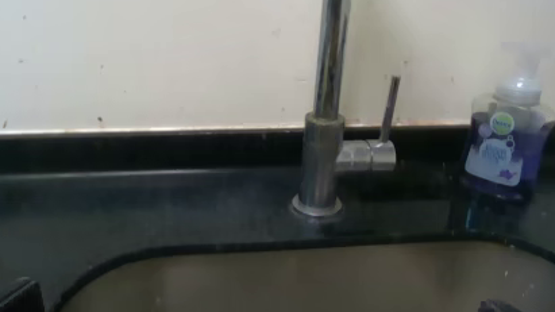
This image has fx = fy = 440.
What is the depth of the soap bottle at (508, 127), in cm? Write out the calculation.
Actual size ≈ 15.9 cm
Edges: (488, 193), (534, 46)
Size in the image = √((534 - 488)² + (193 - 46)²) = 154 px
Depth = focal length × actual size / size in the image = 440 × 15.9 / 154 = 45.4 cm
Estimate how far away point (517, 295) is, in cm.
41.0
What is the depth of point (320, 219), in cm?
42.3
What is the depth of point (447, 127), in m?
0.521
